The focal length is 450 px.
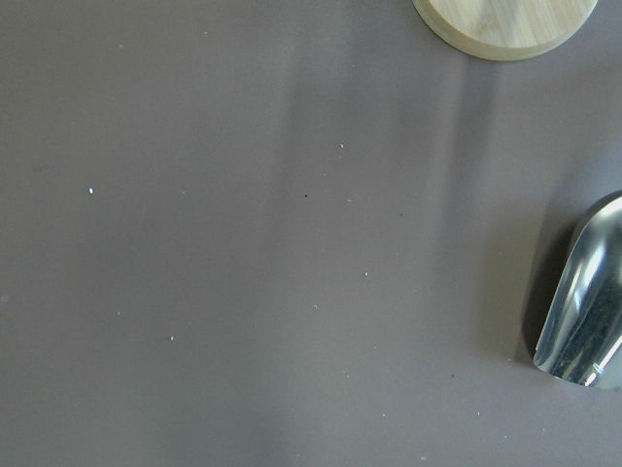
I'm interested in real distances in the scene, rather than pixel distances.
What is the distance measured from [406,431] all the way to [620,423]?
16.6cm

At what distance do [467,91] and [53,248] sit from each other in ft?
1.041

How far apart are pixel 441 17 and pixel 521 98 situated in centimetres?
8.4

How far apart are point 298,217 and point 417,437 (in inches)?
7.24

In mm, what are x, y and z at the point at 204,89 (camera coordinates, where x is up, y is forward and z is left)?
(102, 319, 76)

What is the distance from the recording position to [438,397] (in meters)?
0.331

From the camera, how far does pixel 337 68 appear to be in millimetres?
324

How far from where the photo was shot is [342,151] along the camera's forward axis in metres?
0.325

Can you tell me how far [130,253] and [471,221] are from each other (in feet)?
0.812

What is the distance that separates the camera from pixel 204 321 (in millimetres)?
320

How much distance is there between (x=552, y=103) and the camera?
1.094 ft

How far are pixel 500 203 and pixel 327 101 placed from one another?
148 millimetres

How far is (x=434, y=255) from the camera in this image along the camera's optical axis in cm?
33.0

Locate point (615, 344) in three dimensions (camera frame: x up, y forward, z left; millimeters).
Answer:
(-81, 319, -218)

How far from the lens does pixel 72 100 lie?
314 mm

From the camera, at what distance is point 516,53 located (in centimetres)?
32.6

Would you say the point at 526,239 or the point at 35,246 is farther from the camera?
the point at 526,239

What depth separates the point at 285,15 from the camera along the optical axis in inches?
12.67

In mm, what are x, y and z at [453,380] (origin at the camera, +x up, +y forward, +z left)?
(-110, 331, -105)

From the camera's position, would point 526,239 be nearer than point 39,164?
No
